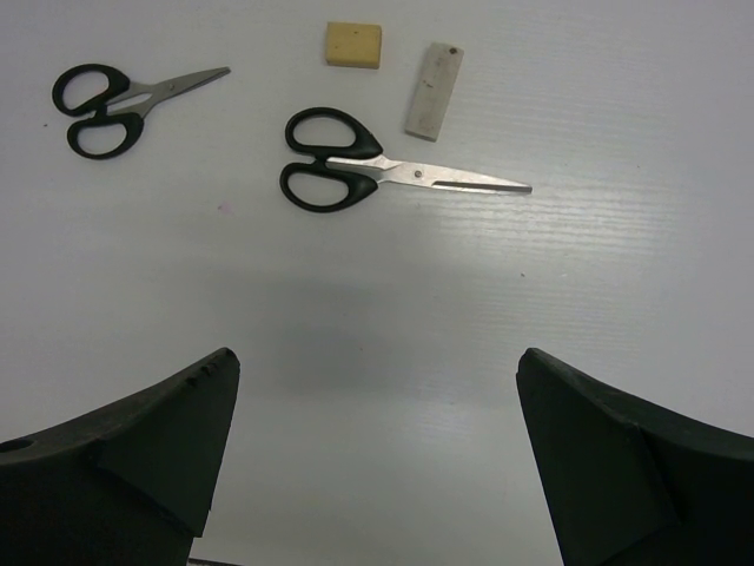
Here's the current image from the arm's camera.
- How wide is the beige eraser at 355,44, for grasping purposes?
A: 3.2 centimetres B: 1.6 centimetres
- A
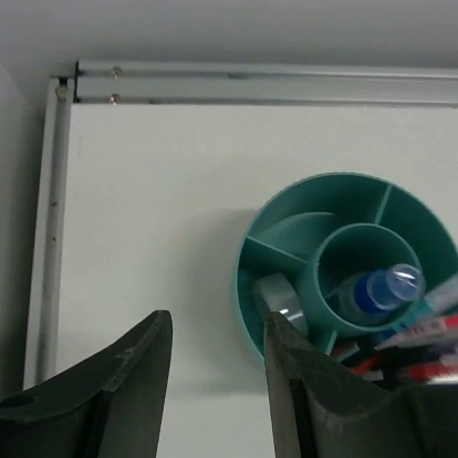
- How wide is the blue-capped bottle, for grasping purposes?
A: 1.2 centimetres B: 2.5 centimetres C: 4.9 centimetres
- B
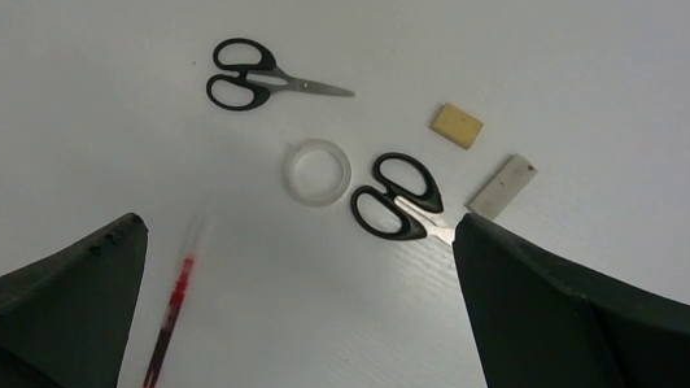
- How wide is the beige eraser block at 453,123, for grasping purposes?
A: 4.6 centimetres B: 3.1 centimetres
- B
